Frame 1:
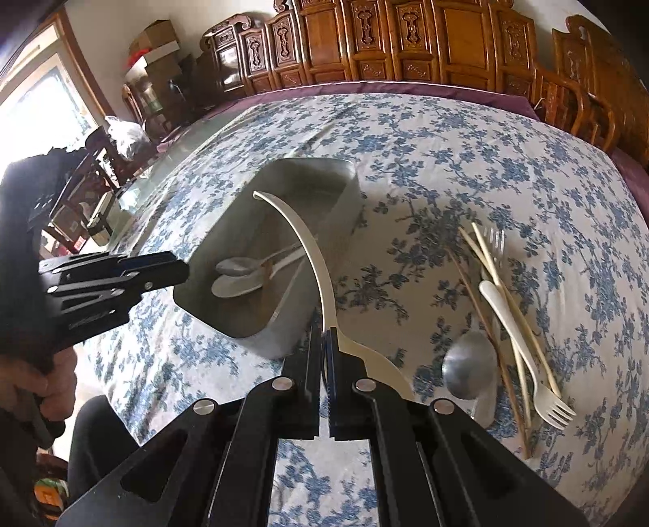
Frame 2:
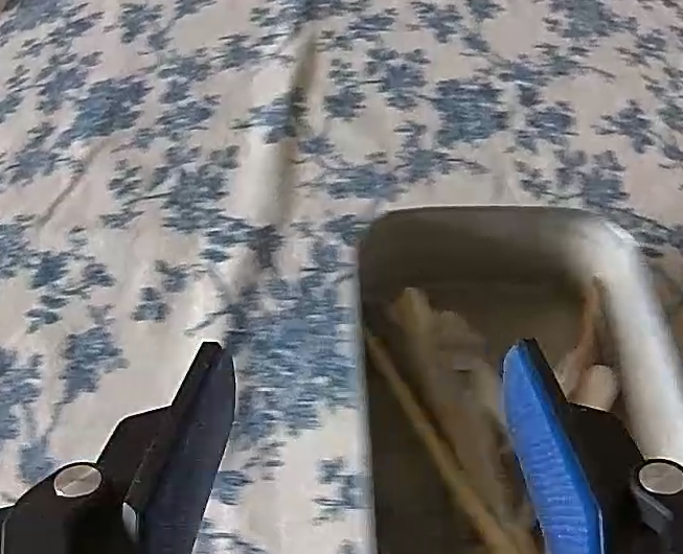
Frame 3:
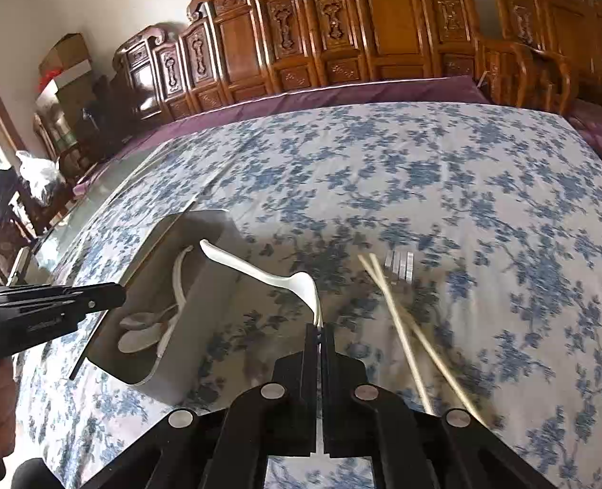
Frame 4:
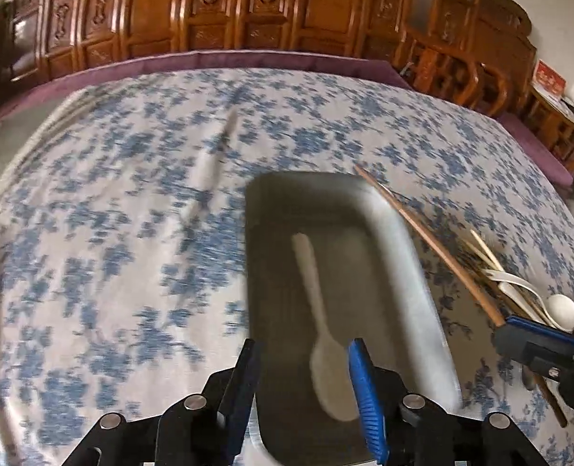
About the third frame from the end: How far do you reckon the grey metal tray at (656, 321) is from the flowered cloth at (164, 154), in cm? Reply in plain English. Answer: Measured point to point, the grey metal tray at (656, 321) and the flowered cloth at (164, 154) are 27.4cm apart.
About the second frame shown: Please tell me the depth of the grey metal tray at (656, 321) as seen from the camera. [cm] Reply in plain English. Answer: The distance between the lens and the grey metal tray at (656, 321) is 23.6cm.
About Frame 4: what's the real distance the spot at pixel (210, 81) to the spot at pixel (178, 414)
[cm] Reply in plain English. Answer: A string stretched from the spot at pixel (210, 81) to the spot at pixel (178, 414) would measure 54.5cm.
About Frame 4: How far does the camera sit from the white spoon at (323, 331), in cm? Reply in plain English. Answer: From the lens, the white spoon at (323, 331) is about 20.8cm away.
